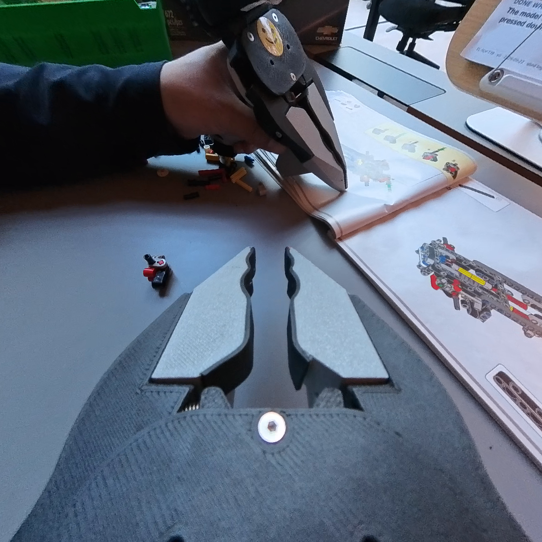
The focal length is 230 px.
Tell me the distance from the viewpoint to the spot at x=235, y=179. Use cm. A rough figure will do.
Roughly 26 cm.
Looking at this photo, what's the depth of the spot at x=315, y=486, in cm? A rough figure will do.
Maybe 4 cm.
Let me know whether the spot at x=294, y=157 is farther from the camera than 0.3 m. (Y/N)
N
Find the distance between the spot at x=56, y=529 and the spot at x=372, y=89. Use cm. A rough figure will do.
Best guess: 55 cm.
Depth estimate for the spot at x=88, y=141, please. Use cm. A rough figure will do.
23 cm, roughly.
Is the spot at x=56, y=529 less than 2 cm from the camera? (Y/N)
N
